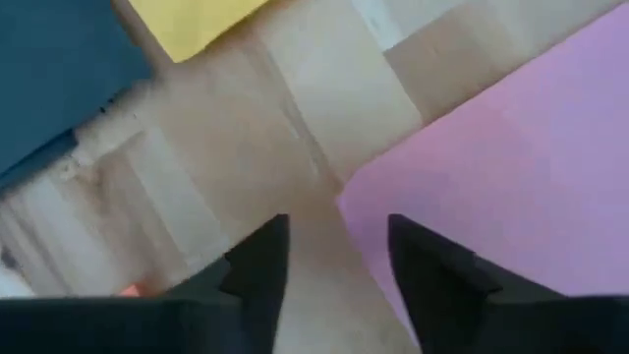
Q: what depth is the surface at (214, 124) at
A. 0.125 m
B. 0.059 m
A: A
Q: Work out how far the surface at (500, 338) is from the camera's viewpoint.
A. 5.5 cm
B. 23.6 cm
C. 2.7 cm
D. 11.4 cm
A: A
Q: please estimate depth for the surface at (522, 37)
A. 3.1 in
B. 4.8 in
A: B
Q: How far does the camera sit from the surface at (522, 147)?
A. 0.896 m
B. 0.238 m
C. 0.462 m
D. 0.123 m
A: D
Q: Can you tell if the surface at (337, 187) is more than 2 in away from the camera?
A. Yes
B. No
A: A
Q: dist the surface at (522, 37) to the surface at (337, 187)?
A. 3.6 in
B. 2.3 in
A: A
